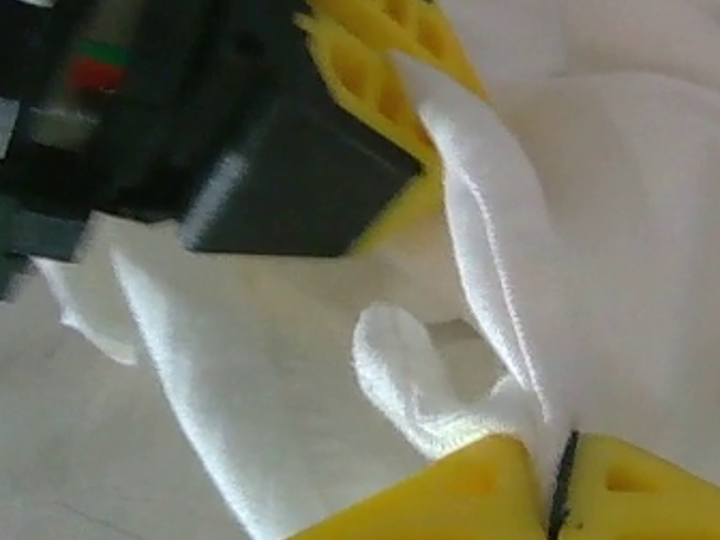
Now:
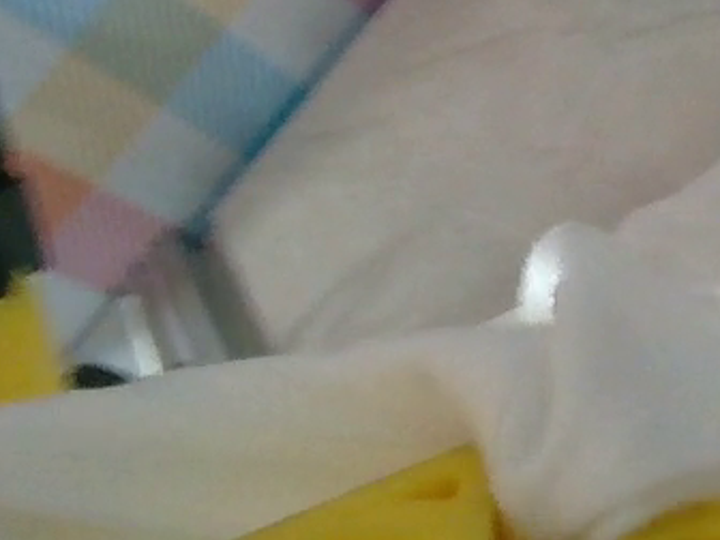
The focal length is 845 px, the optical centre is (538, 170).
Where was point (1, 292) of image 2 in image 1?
moved
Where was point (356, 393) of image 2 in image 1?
moved
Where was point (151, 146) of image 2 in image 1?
out of view
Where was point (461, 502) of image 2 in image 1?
on the gripper
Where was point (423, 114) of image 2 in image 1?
out of view
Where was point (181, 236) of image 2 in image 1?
out of view
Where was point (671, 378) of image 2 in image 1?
moved
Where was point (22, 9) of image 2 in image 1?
out of view
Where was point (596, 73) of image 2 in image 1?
out of view
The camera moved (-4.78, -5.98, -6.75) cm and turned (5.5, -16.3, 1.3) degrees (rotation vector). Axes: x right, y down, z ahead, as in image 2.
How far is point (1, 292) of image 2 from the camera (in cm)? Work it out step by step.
Match in image 1: it moved, so can't triangulate
Depth ≈ 10.9 cm
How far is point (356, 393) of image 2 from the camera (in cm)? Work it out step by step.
Match in image 1: it moved, so can't triangulate
Depth ≈ 8.7 cm
